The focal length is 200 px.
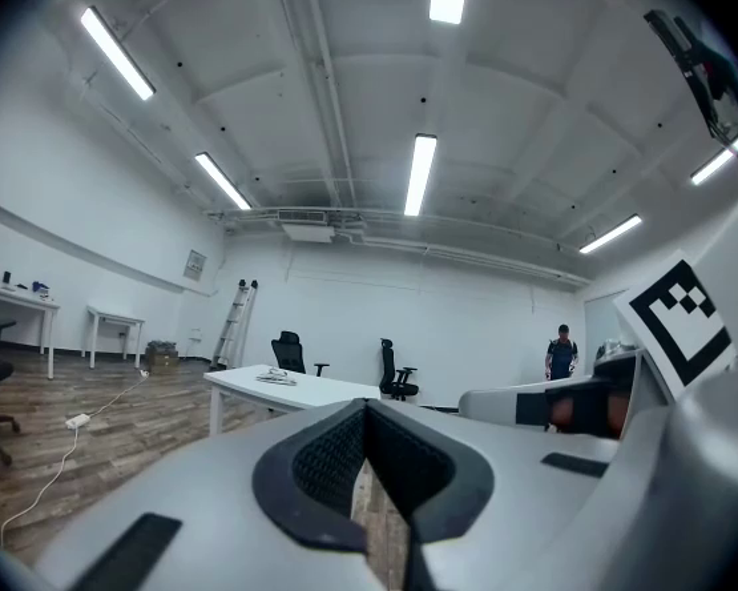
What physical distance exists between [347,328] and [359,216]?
6.008 ft

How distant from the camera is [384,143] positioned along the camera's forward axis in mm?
2305

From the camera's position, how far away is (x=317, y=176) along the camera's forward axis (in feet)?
9.337

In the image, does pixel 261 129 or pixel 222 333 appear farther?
pixel 222 333

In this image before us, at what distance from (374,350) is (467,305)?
186.3 centimetres

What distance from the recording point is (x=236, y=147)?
2174 millimetres

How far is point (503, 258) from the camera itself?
3.023 metres

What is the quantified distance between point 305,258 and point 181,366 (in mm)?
3043

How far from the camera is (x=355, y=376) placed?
3.215 metres

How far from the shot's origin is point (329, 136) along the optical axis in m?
2.190

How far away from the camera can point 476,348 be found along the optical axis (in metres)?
3.257

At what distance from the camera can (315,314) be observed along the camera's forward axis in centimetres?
349.2

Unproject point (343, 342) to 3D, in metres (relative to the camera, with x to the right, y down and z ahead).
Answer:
(-0.432, 0.811, 3.357)

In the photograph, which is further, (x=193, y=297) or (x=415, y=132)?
(x=193, y=297)

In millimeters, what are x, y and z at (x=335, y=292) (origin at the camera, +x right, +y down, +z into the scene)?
(-600, -63, 3586)

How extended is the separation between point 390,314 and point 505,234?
285.2cm

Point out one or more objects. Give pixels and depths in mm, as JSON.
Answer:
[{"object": "table", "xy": [302, 390], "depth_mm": 919}, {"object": "pack", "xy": [275, 377], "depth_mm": 940}]

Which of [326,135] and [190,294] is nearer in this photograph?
[326,135]
